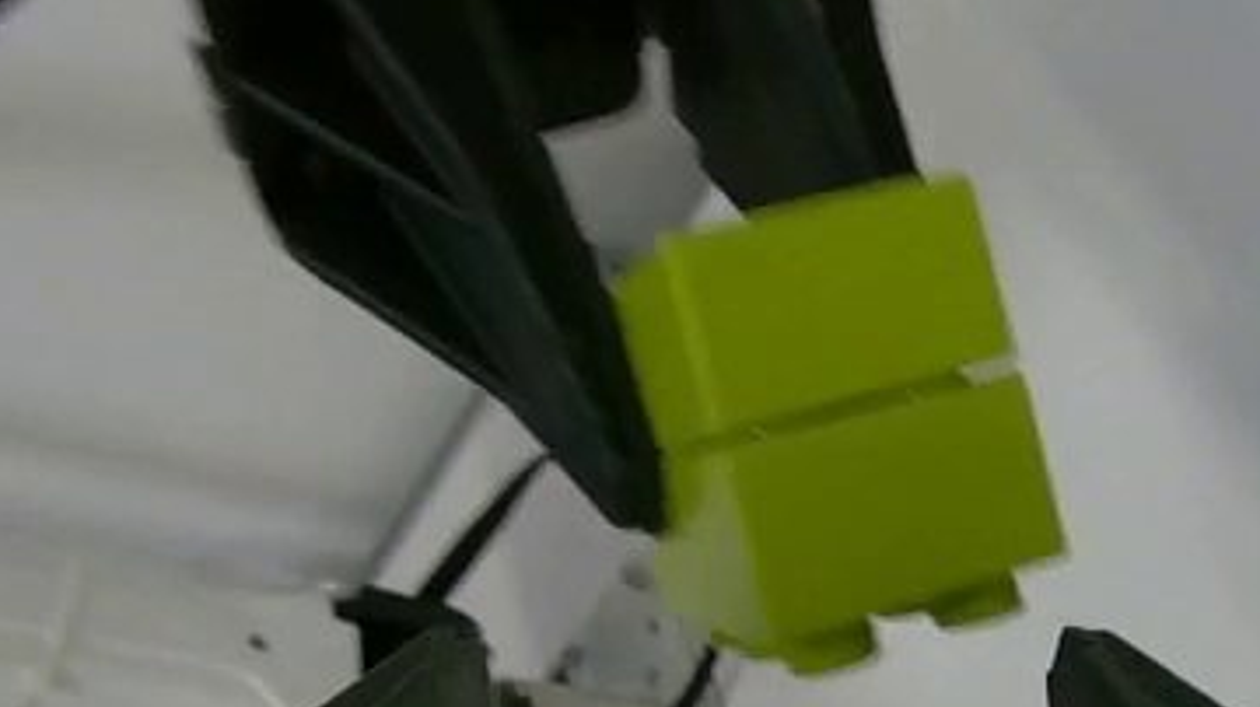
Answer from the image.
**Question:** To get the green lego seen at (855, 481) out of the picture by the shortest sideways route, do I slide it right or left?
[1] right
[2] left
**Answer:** [1]

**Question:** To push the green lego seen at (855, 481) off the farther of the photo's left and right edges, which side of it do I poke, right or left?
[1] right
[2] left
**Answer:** [1]

